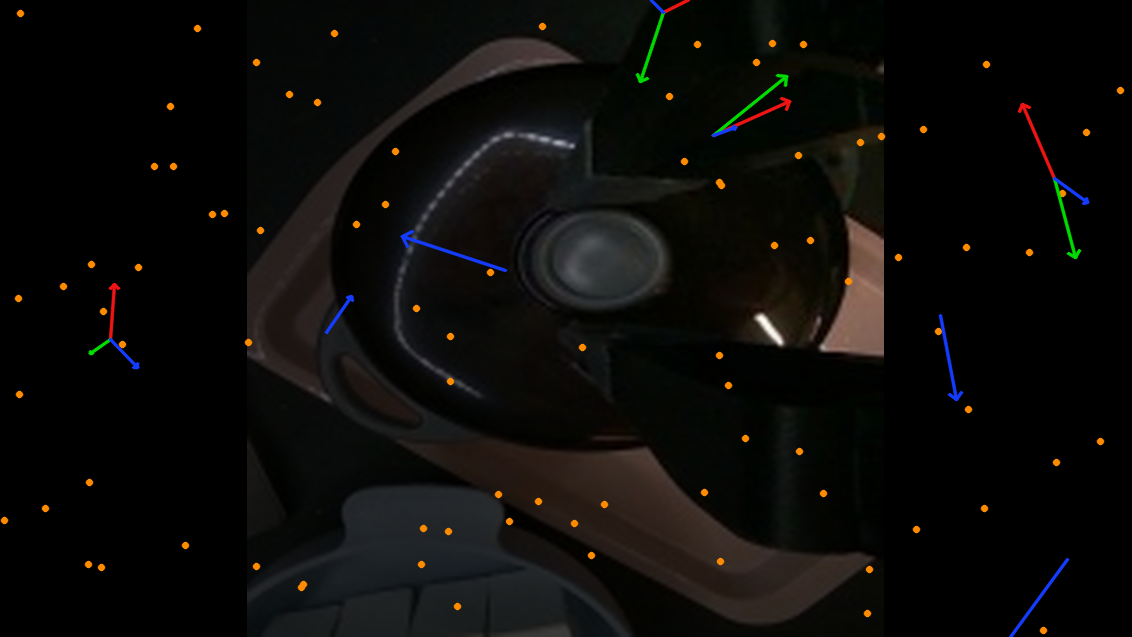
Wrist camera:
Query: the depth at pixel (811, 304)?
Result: approx. 162 millimeters
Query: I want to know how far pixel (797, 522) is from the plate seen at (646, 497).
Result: approx. 203 millimeters
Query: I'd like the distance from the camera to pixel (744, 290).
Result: approx. 158 millimeters
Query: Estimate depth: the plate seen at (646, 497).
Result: approx. 267 millimeters
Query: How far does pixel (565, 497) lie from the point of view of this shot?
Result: approx. 264 millimeters
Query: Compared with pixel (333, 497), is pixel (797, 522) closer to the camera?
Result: yes
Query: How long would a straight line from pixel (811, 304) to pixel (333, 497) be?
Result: approx. 190 millimeters
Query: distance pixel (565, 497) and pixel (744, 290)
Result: approx. 146 millimeters
